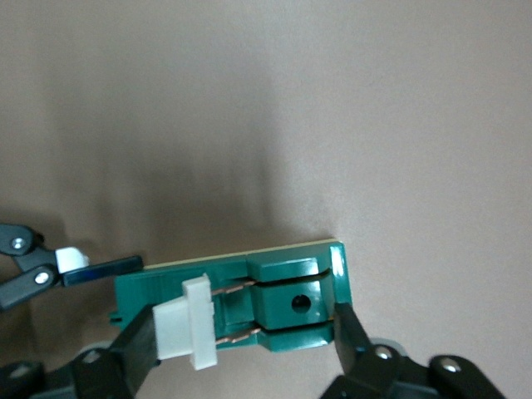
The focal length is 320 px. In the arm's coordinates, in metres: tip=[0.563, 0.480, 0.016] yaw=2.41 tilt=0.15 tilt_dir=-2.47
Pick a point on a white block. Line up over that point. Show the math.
White block: at (186, 319)
Where the gripper would land: (246, 317)
Gap right in the picture ≈ -0.026 m
Gap up in the picture ≈ 0.008 m
Picture right, in the arm's axes = (cos(yaw), sin(yaw)) = (cos(2.41), sin(2.41)) = (-0.744, 0.668)
Picture up, in the arm's axes = (-sin(yaw), cos(yaw)) = (-0.668, -0.744)
Move = gap right · picture right + gap up · picture up = -0.026 · (-0.744, 0.668) + 0.008 · (-0.668, -0.744) = (0.014, -0.023) m
Target = tip + move = (0.563, 0.480) + (0.014, -0.023) = (0.577, 0.457) m
Distance to move = √(0.014² + (-0.023)²) = 0.027 m
Lined up before the move (within 0.02 m)? 0.027 ≥ 0.02, so no
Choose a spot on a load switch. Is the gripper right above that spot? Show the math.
Load switch: at (290, 304)
Where the gripper would land: (246, 317)
Gap right in the picture ≈ 0.020 m
Gap up in the picture ≈ 0.012 m
Picture right, in the arm's axes = (cos(yaw), sin(yaw)) = (cos(2.41), sin(2.41)) = (-0.744, 0.668)
Picture up, in the arm's axes = (-sin(yaw), cos(yaw)) = (-0.668, -0.744)
Move = gap right · picture right + gap up · picture up = 0.020 · (-0.744, 0.668) + 0.012 · (-0.668, -0.744) = (-0.023, 0.004) m
Target = tip + move = (0.563, 0.480) + (-0.023, 0.004) = (0.540, 0.484) m
Distance to move = √((-0.023)² + 0.004²) = 0.023 m
Lined up (within 0.02 m)? 0.023 ≥ 0.02, so no
